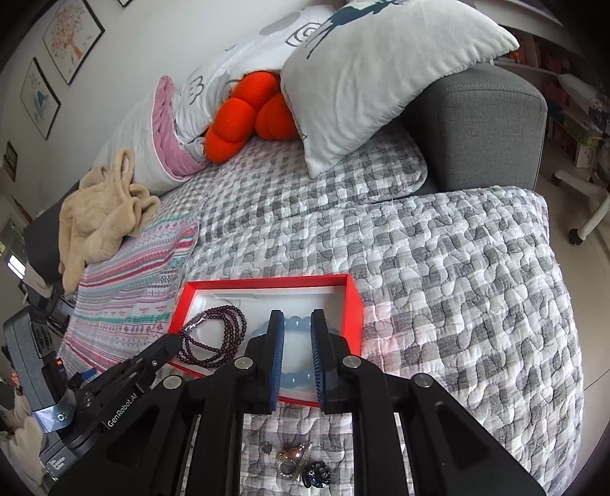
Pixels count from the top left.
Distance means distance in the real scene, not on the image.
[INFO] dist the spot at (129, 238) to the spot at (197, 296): 69 centimeters.
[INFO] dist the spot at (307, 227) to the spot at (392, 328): 17 centimeters.
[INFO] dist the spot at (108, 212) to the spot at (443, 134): 104 centimeters.
